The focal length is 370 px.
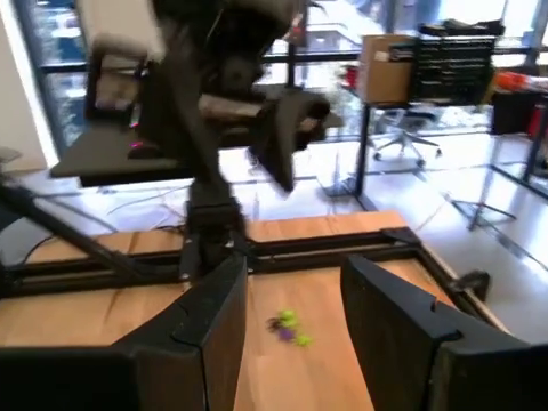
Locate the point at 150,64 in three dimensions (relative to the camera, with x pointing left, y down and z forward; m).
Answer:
(0.079, -0.090, 0.233)

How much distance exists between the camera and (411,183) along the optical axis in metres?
3.150

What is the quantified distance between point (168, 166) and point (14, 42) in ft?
9.496

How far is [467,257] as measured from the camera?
220.6 cm

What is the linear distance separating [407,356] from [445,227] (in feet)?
8.796

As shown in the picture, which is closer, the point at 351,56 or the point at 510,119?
the point at 510,119

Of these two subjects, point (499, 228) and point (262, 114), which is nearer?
point (262, 114)

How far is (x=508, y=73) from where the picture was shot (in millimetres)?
2279

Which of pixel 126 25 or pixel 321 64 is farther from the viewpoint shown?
pixel 321 64

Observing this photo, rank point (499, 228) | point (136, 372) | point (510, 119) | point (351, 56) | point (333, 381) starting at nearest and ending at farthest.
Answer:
1. point (136, 372)
2. point (333, 381)
3. point (499, 228)
4. point (510, 119)
5. point (351, 56)

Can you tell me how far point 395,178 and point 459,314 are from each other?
335.1 cm

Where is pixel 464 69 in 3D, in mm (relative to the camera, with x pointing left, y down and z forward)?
(-1079, -776, 2116)

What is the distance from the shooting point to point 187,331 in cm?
6.2

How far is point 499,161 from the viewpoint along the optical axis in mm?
3483

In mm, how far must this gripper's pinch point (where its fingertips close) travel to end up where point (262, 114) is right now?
199

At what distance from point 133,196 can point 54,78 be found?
1400 mm

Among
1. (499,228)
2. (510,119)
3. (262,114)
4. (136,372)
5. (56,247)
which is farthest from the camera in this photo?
(510,119)

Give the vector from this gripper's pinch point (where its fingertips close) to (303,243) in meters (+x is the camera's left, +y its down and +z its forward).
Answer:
(-0.048, 0.055, 0.608)

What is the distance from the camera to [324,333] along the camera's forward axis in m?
0.537

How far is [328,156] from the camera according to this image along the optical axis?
357.7 cm

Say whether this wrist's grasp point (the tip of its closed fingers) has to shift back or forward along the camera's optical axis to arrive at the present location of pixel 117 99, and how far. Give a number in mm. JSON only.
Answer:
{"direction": "forward", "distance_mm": 124}

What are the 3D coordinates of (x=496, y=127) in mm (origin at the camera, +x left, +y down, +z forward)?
(-1704, -601, 2867)

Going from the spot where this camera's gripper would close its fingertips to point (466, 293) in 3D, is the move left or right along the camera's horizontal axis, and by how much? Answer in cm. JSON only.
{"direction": "right", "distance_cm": 29.3}

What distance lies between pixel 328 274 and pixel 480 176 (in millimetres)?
3069

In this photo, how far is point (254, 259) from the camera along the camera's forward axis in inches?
26.25

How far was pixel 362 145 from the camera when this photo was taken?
9.071 ft

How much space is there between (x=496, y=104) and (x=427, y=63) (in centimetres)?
66.0
